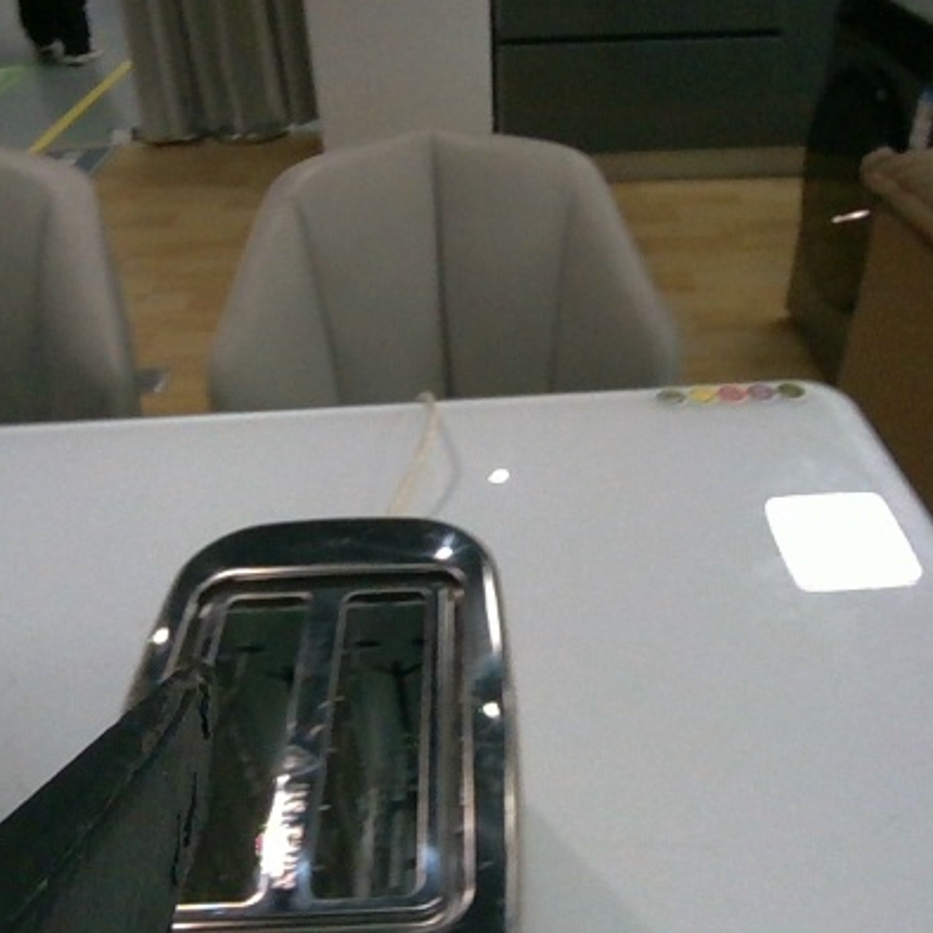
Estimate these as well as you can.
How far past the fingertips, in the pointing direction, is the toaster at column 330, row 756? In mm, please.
177
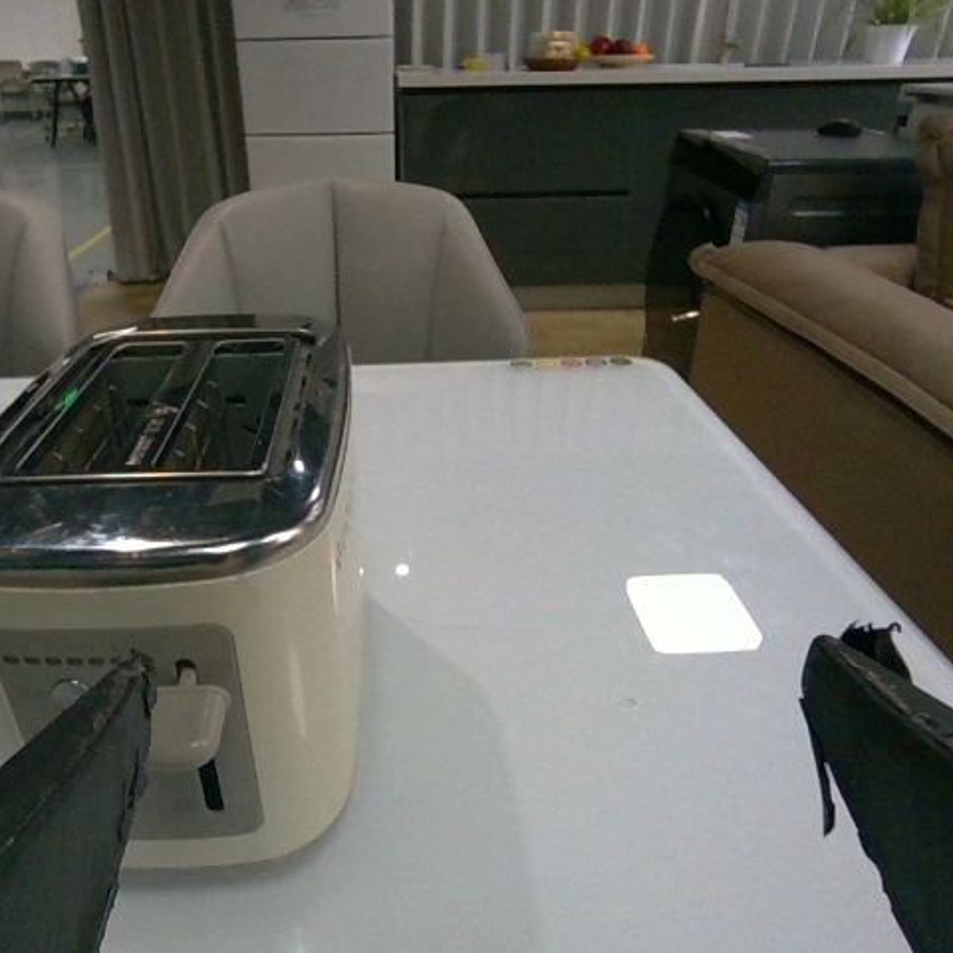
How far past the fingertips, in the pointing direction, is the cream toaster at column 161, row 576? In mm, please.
124
